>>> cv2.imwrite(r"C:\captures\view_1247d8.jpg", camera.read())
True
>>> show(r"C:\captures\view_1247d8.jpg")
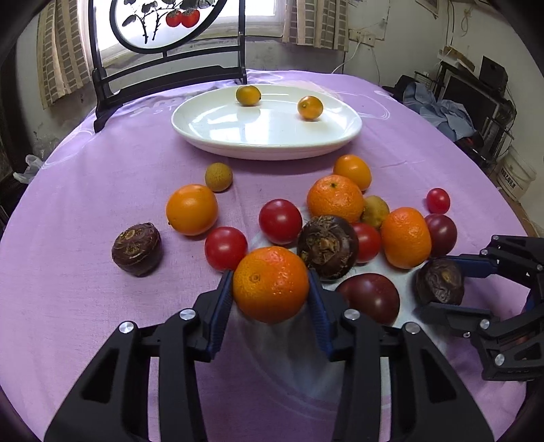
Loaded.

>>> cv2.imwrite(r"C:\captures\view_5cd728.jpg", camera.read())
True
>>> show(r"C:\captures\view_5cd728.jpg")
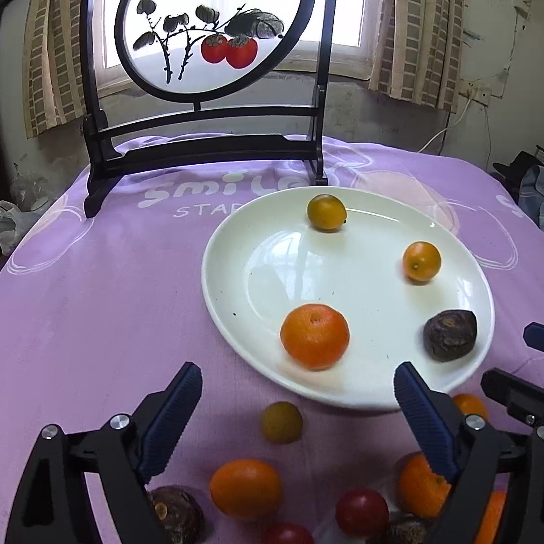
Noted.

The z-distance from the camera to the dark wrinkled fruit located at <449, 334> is 17.8cm.
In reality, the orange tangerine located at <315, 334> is 4.3cm wide.
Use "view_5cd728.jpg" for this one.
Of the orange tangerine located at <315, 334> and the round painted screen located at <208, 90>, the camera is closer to the orange tangerine.
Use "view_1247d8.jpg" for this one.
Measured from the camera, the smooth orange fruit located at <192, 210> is 13.5cm away.
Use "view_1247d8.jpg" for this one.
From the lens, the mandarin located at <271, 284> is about 9.9cm away.
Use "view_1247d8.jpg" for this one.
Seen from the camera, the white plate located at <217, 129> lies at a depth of 25.1cm.
